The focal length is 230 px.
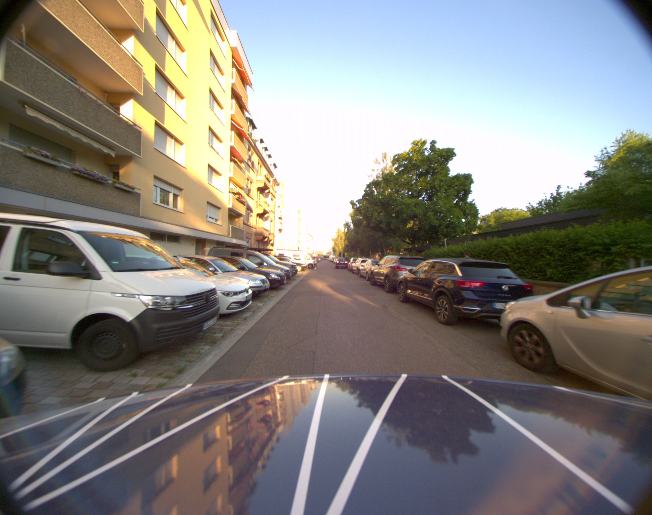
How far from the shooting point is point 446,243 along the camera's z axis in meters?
20.1

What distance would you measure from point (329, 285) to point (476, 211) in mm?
18179

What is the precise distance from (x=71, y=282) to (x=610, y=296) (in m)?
6.16

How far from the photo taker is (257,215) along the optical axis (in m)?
29.0

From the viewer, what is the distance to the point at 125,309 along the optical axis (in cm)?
292

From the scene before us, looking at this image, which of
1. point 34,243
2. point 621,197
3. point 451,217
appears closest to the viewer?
point 34,243

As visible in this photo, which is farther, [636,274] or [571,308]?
[636,274]

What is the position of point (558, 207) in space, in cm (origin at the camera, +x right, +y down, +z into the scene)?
(4043, -915, 4003)

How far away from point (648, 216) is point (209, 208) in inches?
878

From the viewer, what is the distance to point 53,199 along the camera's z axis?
6.95 meters

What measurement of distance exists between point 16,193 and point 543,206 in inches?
2883

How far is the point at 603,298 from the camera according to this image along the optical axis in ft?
7.81

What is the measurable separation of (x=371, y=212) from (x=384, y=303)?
1424 centimetres

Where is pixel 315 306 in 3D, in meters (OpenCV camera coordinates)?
(-0.42, 1.56, 7.78)

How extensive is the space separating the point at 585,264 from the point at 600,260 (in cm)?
53

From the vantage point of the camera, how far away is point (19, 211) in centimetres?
596

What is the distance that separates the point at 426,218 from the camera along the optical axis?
18.8 metres

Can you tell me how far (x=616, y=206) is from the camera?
27.7 feet

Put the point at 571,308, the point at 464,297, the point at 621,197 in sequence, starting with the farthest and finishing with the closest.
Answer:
1. the point at 621,197
2. the point at 464,297
3. the point at 571,308

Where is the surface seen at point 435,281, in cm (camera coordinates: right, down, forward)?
(271, 53, 573)

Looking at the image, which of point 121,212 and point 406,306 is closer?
point 406,306

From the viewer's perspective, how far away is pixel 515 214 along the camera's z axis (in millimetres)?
65919

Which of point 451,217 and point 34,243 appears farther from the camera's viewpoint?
point 451,217
